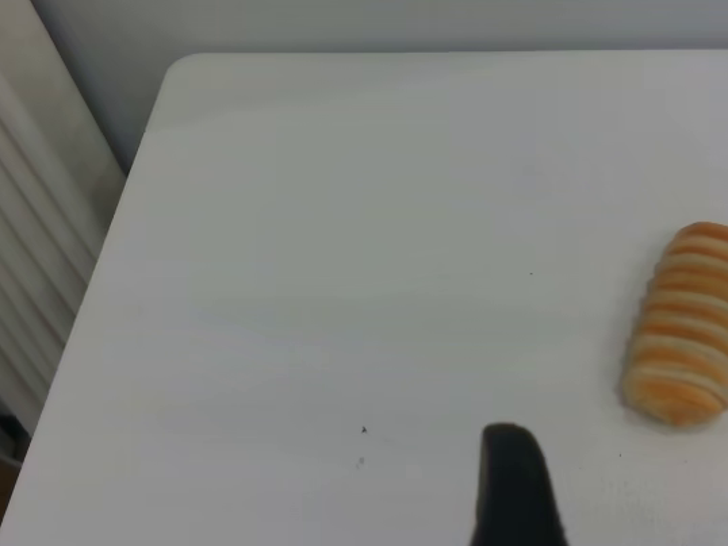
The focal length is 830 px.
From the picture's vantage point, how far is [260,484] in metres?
0.510

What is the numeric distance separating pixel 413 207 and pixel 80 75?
39.6 centimetres

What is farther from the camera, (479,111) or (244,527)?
(479,111)

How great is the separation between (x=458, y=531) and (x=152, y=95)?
805 mm

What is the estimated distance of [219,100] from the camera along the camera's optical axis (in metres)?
0.736

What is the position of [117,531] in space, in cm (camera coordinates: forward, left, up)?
(50.2, 14.9, -15.7)

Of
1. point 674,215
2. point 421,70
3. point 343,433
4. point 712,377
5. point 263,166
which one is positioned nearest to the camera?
point 712,377

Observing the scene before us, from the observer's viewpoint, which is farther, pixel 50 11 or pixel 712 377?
pixel 50 11

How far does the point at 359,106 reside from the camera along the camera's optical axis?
714 millimetres

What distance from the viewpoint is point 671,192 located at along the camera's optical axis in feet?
2.033

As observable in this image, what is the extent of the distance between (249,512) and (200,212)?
255 millimetres

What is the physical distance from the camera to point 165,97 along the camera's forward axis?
74.6cm

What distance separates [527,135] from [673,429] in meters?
0.271

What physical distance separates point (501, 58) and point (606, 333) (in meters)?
0.294

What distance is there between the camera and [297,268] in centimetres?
61.2

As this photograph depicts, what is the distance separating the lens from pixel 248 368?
0.563 metres

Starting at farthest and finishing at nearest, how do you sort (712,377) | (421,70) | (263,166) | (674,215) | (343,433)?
(421,70)
(263,166)
(674,215)
(343,433)
(712,377)

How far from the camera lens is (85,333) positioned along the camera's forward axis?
1.955 feet

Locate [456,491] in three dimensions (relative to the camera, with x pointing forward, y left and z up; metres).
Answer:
(0.103, -0.012, -0.027)

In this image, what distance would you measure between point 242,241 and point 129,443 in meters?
0.176

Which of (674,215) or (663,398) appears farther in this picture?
(674,215)

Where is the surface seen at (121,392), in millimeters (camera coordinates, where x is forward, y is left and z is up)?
(562, 164, -81)

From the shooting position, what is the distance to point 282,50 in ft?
2.548
